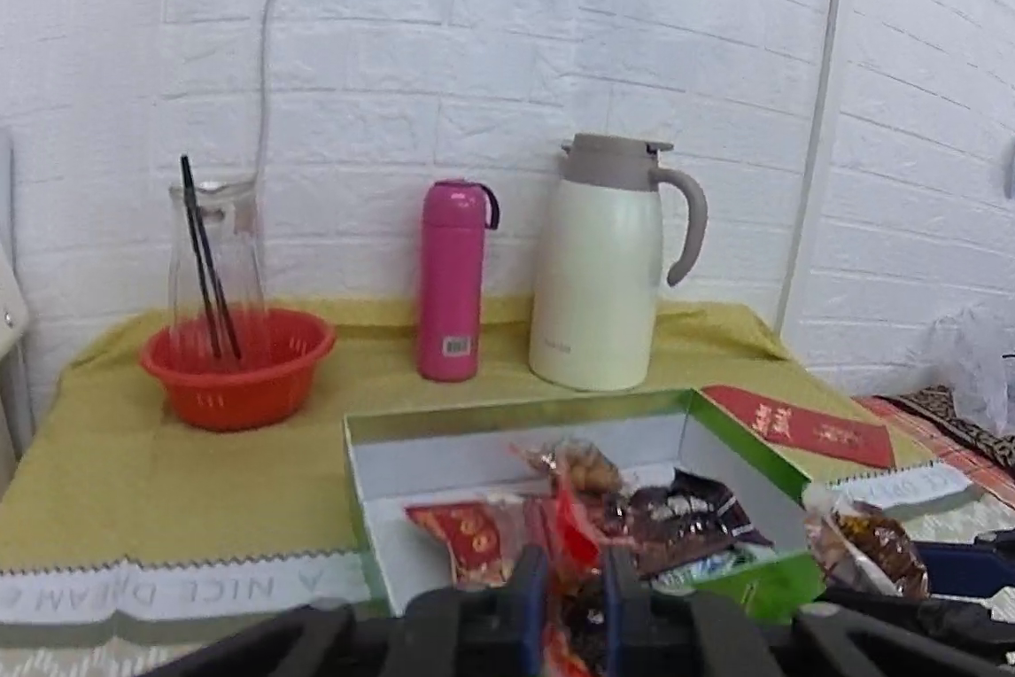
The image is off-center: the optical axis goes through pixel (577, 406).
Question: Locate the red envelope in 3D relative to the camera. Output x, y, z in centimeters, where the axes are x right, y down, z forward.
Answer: (22.0, 2.8, 66.6)

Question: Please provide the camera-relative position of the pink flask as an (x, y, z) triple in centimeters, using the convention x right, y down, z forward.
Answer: (-13.8, -11.6, 63.2)

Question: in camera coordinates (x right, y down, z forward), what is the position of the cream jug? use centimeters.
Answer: (1.4, -13.6, 64.5)

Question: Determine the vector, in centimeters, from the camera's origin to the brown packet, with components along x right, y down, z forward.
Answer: (8.6, 4.2, 18.7)

